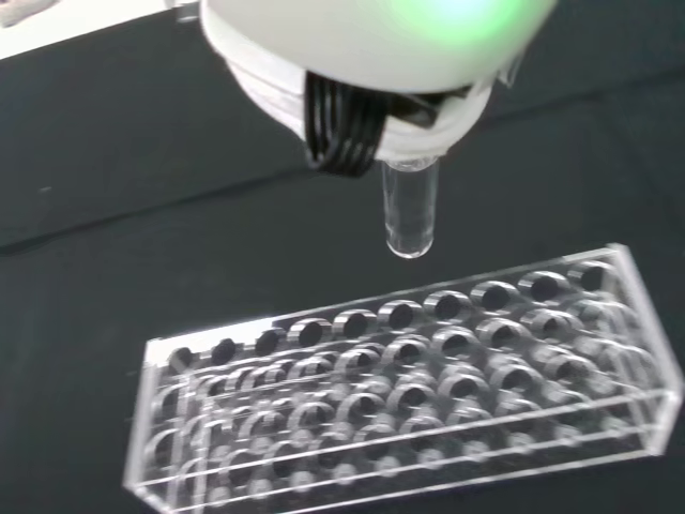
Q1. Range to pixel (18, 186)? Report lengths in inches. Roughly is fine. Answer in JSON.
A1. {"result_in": 23}

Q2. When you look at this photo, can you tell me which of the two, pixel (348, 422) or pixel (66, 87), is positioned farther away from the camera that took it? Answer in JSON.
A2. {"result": "pixel (66, 87)"}

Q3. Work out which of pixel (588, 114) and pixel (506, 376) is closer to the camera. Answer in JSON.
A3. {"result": "pixel (506, 376)"}

